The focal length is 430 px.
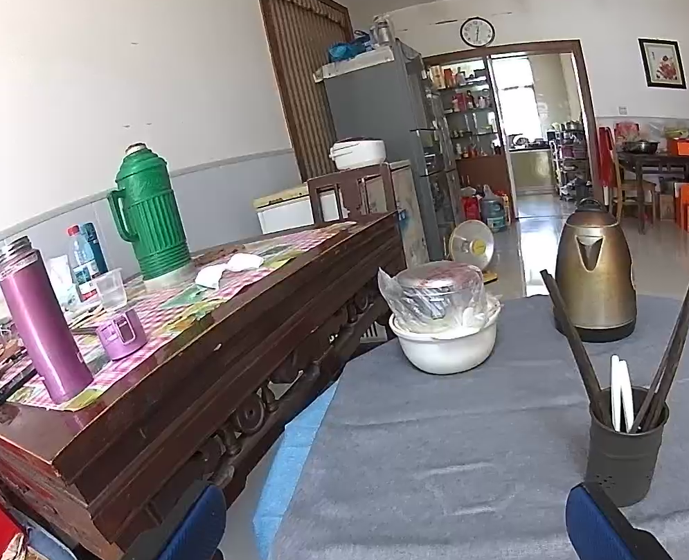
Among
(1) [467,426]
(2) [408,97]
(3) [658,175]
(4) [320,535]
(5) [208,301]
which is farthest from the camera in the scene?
(3) [658,175]

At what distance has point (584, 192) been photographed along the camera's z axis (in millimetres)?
4009

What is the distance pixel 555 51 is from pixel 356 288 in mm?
4037

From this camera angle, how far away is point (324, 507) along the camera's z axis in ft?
1.371

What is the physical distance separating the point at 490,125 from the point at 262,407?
4260mm

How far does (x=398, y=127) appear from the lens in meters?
2.751

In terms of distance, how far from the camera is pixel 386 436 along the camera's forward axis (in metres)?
0.515

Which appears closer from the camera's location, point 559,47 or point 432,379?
point 432,379

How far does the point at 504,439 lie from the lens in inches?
17.73

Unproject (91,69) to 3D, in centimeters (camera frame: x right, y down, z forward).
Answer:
(-94.5, -83.3, 124.1)

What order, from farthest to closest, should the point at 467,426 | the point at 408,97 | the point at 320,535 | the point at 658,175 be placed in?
1. the point at 658,175
2. the point at 408,97
3. the point at 467,426
4. the point at 320,535

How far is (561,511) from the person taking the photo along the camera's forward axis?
321 millimetres

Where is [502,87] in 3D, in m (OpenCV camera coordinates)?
(1.574, -2.122, 3.973)

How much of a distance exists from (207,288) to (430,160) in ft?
8.524

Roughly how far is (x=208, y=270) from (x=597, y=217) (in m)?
0.644

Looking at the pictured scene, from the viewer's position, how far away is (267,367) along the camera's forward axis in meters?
0.576

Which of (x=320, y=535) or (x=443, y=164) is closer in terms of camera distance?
(x=320, y=535)

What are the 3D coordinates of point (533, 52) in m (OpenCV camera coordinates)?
(1.779, -2.410, 3.564)

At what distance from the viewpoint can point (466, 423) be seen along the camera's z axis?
1.627ft

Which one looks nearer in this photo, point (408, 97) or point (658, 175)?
point (408, 97)

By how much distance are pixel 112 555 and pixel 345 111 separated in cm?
293.3

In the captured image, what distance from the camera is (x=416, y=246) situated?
259.6 cm

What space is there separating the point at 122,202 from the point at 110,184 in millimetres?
699
